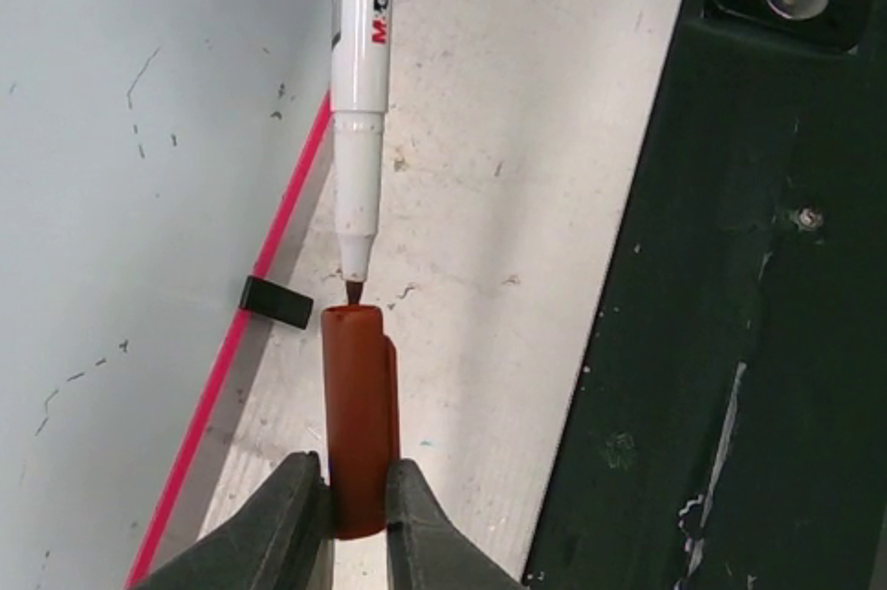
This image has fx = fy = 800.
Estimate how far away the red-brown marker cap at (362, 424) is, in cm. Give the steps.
Physical span ≈ 4.1 cm
Endpoints: (357, 301), (367, 535)
Apparent span = √((367 - 357)² + (535 - 301)²) = 234 px
Depth = focal length × physical span / apparent span = 800 × 4.1 / 234 = 14.0 cm
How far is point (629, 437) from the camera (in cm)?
32.2
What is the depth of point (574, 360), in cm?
32.8
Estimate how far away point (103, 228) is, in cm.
26.2
